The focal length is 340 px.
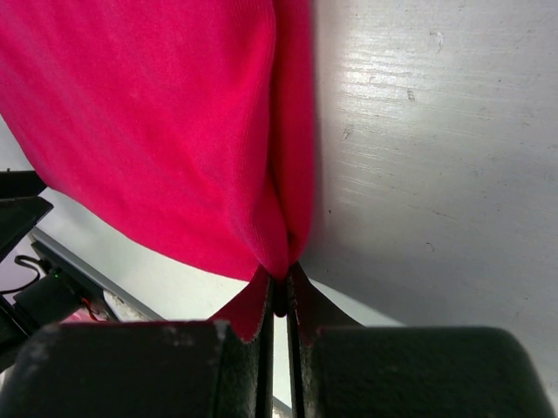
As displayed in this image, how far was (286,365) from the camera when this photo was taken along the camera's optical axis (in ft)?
0.71

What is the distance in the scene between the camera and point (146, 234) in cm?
18.8

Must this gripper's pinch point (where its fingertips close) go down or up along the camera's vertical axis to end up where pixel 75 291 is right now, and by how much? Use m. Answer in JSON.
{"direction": "down", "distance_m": 0.082}

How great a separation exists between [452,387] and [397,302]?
0.325 ft

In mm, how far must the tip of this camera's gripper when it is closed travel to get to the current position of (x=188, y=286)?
118

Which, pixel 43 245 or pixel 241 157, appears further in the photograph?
pixel 43 245

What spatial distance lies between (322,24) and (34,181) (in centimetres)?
29.1

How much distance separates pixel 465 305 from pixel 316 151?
0.220 feet

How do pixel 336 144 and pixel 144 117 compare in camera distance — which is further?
pixel 144 117

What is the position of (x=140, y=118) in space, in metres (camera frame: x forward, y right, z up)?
(0.144, -0.061, 0.040)

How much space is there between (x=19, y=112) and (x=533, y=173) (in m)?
0.26

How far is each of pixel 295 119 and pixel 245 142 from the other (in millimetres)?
17

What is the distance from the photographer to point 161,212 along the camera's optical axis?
174 millimetres

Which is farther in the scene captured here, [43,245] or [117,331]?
[43,245]

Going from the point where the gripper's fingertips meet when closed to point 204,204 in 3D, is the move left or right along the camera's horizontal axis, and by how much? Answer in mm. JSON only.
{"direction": "left", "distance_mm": 34}

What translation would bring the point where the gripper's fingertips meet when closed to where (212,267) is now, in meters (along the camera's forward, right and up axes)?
(0.022, -0.035, -0.009)

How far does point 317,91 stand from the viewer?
9.6 cm

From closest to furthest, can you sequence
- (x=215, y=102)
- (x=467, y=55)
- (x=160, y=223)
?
(x=467, y=55), (x=215, y=102), (x=160, y=223)

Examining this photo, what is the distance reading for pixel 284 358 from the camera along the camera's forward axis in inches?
8.29

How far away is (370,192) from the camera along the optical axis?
0.10 metres

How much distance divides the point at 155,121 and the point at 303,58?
7.5 cm

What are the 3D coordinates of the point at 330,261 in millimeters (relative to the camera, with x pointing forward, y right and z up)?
(134, 17, -18)

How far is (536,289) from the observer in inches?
3.53

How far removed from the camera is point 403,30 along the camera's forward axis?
0.246 ft

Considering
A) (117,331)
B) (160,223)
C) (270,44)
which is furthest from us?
(160,223)

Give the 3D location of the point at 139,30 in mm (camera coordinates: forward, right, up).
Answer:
(116, -50, 63)

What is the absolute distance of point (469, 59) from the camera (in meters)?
0.07
